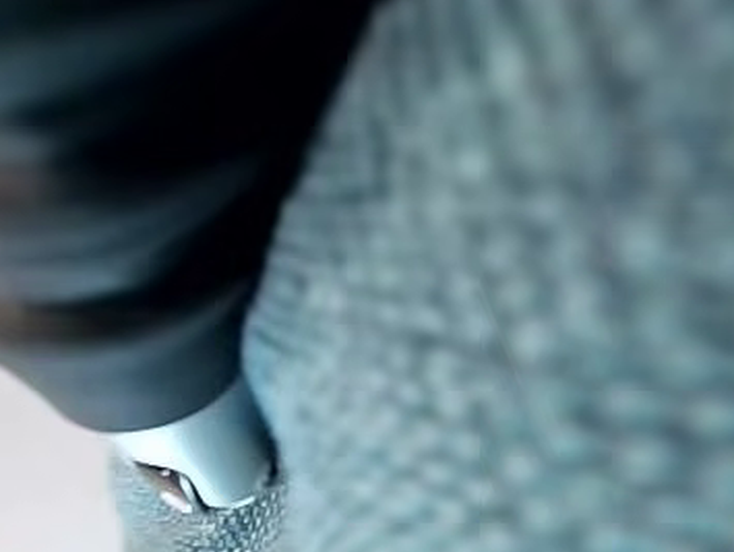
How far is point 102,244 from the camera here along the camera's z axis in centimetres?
6.4

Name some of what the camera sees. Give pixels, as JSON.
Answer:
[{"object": "teal weave", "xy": [619, 381]}]

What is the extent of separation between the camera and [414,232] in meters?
0.06

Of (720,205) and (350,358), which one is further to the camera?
(350,358)

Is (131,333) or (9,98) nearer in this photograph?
(9,98)

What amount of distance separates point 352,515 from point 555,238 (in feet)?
0.12

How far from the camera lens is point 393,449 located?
0.07m

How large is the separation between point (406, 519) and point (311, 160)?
1.56 inches

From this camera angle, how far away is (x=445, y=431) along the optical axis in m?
0.06

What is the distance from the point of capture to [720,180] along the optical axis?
0.05 m

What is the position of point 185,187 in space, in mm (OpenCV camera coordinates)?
(-17, -8, 63)

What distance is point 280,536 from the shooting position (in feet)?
0.30

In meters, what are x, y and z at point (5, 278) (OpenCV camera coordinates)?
(-0.038, 0.000, 0.068)

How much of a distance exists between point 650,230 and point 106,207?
46 mm

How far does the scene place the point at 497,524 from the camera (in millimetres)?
60

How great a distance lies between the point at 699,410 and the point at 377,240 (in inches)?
1.28

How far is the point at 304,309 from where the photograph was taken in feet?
0.25
